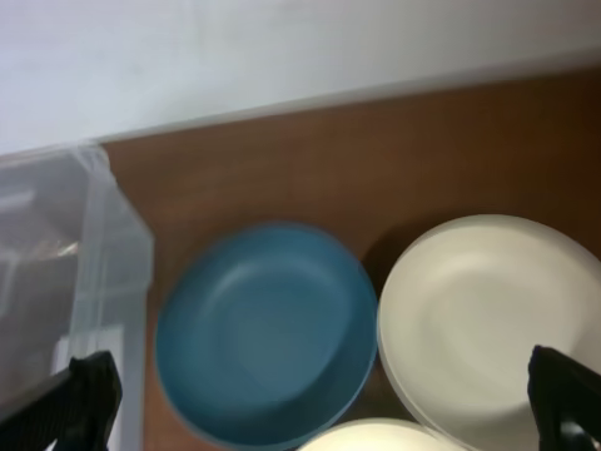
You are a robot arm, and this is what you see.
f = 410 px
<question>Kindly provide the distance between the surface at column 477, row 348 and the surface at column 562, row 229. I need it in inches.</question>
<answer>Estimated: 6.3 inches.</answer>
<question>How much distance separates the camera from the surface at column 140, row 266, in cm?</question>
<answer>46.0 centimetres from the camera.</answer>
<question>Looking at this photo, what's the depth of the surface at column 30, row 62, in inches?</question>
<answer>Around 18.3 inches.</answer>
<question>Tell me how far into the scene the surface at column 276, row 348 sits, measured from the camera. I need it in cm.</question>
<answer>I'd estimate 40.0 centimetres.</answer>
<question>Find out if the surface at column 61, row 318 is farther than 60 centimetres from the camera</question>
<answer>No.</answer>
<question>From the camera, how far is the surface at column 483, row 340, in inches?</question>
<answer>Depth: 14.7 inches.</answer>
